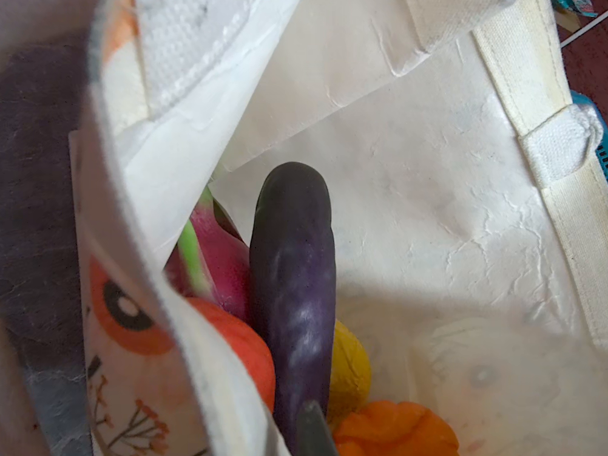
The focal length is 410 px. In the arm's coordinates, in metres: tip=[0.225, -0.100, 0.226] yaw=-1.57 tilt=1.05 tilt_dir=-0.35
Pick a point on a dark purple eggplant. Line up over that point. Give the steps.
Dark purple eggplant: pixel (291, 242)
Spot straight below the gripper: (99, 427)
Error right in the image ≈ 0.058 m
Error up in the image ≈ 0.082 m
Image right, in the arm's axes = (cos(yaw), sin(yaw)) = (cos(-1.57), sin(-1.57)) = (0.001, -1.000)
Image up, in the arm's axes = (-sin(yaw), cos(yaw)) = (1.000, 0.001)
Move = error right × image right + error up × image up = 0.058 × (0.001, -1.000) + 0.082 × (1.000, 0.001) = (0.082, -0.058) m
Target = tip + move = (0.225, -0.100) + (0.082, -0.058) = (0.307, -0.158) m
Distance to move = √(0.082² + (-0.058)²) = 0.100 m
Lined up to begin with (within 0.02 m)? 0.100 ≥ 0.02, so no
